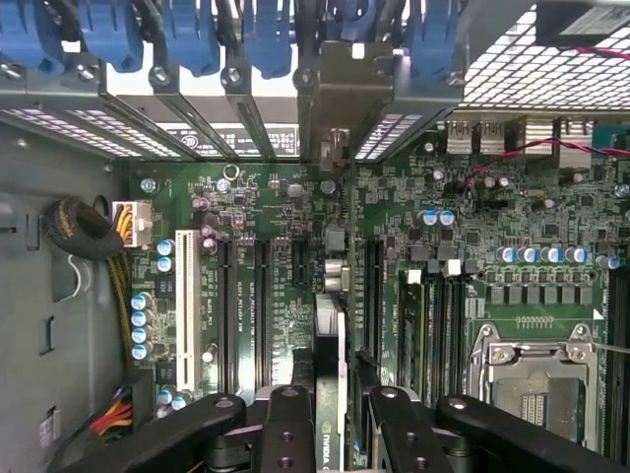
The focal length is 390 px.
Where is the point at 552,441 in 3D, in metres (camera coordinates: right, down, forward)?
(0.051, 0.043, 0.083)

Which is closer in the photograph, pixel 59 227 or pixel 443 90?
pixel 443 90

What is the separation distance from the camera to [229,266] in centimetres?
21.5

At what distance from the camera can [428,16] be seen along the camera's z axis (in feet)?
0.30

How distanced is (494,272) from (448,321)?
3.9cm

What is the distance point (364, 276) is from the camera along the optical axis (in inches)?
8.59

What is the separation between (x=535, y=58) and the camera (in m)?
0.13

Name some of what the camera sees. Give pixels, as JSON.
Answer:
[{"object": "gpu", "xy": [330, 394]}]

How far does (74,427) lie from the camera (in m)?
0.18

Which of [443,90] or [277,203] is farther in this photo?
[277,203]

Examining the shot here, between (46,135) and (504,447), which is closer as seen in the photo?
(504,447)

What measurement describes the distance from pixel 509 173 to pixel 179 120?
0.18m

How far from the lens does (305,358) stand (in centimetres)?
13.9

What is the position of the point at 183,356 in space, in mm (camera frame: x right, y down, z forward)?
(-69, 61, 205)

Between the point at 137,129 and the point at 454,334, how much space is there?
189 millimetres

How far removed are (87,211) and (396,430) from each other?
0.16 metres

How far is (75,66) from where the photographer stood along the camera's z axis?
0.10m

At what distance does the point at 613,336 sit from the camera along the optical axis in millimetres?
221
